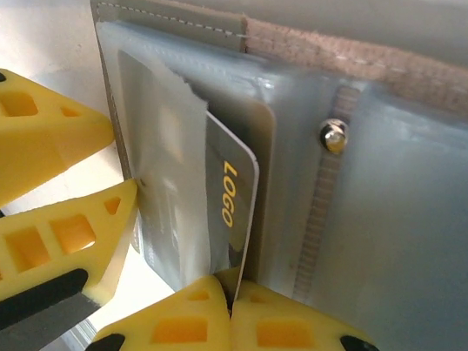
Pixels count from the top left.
(1) The snap stud: left or right of the hand? Answer in a sentence.
Solution: In this image, the snap stud sits on the gripper's right.
(2) How far does the snap stud lie from the point of view of this shot? Answer in a sentence.
Solution: Looking through the camera, the snap stud is about 66 millimeters away.
(3) vertical offset of the snap stud from the tool axis in the gripper's own frame? Answer in a sentence.
Solution: In the wrist camera image, the vertical offset of the snap stud from the gripper's pointing line is 49 millimeters up.
